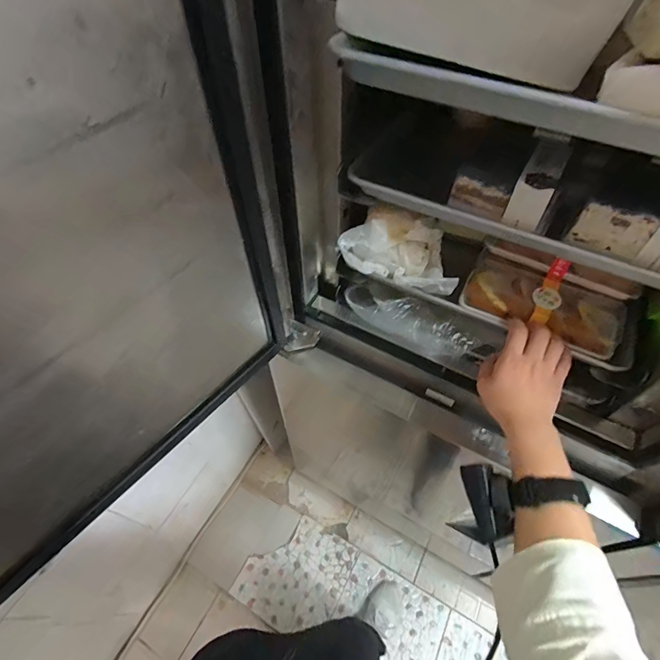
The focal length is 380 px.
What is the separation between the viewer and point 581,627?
26.3 centimetres

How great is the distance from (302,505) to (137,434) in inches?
38.03

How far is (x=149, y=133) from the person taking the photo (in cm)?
27.4

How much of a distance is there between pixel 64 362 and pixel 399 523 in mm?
1181

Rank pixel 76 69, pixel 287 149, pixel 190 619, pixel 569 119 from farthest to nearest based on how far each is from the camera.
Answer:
pixel 190 619 → pixel 287 149 → pixel 569 119 → pixel 76 69

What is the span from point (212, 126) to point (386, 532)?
4.127 ft

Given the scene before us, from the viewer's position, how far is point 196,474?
1043 mm

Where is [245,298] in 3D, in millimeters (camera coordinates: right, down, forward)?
(-106, -40, 471)

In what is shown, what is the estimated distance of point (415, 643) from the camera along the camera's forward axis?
105.6 centimetres

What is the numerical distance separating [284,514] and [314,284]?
3.100ft

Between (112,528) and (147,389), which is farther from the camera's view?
(112,528)

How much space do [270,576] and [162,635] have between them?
12.49 inches

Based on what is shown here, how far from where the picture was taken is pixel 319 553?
1180mm

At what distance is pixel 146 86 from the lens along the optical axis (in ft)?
0.84

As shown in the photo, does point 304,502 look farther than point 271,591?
Yes

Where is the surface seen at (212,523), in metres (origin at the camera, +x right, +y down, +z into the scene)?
(-0.384, 0.631, 1.227)

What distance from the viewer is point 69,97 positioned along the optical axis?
8.76 inches

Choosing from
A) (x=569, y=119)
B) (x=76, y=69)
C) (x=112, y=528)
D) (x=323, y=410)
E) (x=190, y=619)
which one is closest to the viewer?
(x=76, y=69)

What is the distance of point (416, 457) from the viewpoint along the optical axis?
1.30 meters

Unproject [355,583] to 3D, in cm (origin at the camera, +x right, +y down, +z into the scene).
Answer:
(7.7, 76.2, 113.0)

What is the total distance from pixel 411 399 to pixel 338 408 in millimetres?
279

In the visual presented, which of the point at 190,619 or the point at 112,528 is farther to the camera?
the point at 190,619

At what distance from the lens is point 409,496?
1.26 meters
